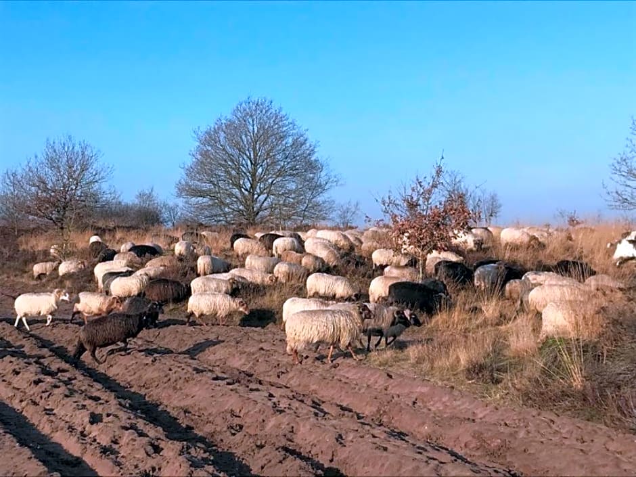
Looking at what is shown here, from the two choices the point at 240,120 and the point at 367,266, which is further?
the point at 240,120

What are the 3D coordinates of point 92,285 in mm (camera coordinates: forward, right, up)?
(19922, -6700, -1406)

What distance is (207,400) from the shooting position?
8125 millimetres

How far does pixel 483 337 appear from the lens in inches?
415

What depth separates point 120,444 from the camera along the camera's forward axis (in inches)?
257

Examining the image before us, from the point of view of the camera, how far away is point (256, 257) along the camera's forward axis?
19234 mm

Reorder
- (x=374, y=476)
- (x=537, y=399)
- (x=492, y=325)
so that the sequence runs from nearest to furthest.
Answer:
(x=374, y=476), (x=537, y=399), (x=492, y=325)

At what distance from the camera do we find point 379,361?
9805 mm

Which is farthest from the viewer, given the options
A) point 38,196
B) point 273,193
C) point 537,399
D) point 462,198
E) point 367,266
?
point 273,193

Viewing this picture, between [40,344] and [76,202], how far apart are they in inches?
721

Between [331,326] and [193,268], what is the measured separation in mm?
10547

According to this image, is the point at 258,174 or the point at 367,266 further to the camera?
the point at 258,174

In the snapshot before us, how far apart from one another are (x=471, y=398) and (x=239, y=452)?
2.87m

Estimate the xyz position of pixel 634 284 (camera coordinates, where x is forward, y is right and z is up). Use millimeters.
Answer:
(12867, 6079, -882)

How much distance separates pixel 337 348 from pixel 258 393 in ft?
8.40

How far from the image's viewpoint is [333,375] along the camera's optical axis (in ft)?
30.1

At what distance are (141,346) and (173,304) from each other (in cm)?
429

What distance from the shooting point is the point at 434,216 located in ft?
52.3

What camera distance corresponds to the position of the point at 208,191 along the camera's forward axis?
3325 cm

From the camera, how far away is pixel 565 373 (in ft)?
26.8

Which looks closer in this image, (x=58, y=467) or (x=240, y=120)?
(x=58, y=467)

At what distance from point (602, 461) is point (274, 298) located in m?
10.4

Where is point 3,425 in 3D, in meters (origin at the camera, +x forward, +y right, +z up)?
(7.48, -3.50, -2.09)
